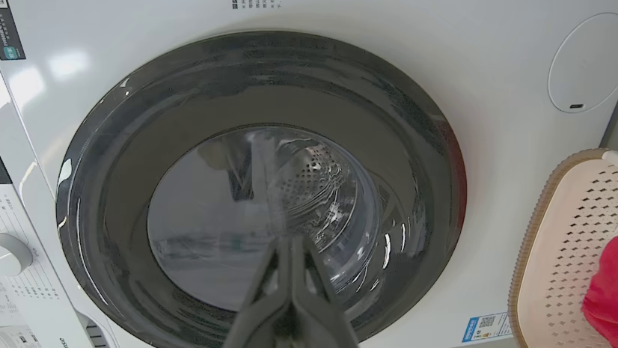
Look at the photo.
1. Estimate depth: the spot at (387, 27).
43.6 cm
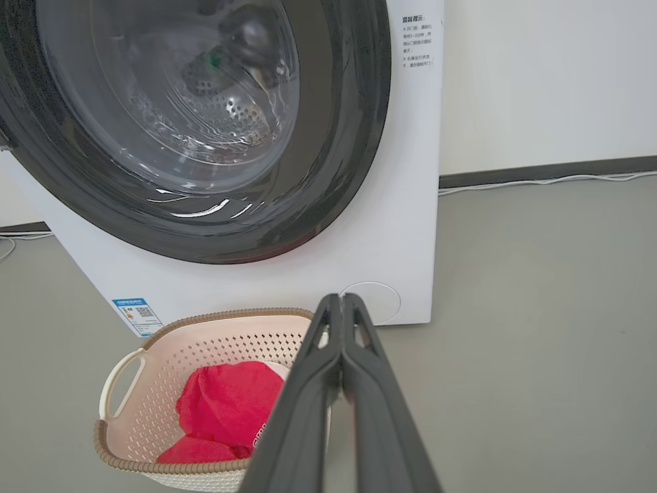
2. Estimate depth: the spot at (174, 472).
36.8 cm
